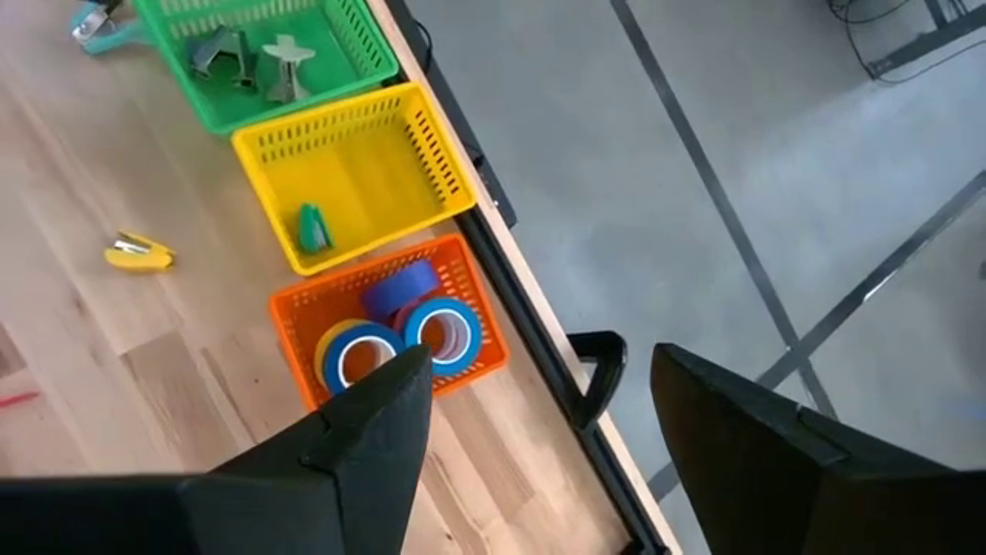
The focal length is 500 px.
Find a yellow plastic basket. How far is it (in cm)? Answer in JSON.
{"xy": [355, 156], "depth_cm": 43.3}
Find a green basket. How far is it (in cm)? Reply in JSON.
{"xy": [330, 25], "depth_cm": 44.2}
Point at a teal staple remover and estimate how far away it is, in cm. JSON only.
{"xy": [100, 31], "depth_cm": 36.4}
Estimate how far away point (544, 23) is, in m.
1.614
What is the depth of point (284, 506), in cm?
4.7
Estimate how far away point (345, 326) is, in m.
0.383
